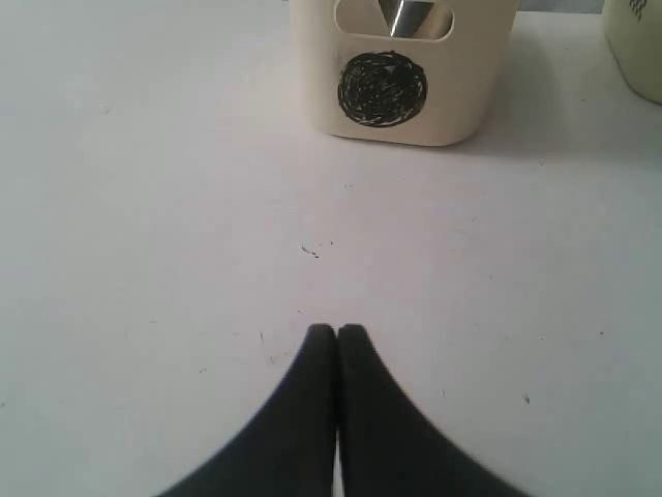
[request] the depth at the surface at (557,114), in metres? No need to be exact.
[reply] 0.47 m
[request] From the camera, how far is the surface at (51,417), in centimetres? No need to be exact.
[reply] 25 cm
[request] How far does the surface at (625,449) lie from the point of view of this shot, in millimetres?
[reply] 238 mm
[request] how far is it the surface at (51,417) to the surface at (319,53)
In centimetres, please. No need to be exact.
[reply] 28 cm
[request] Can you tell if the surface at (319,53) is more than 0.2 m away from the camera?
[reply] yes
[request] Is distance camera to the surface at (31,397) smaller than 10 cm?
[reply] no
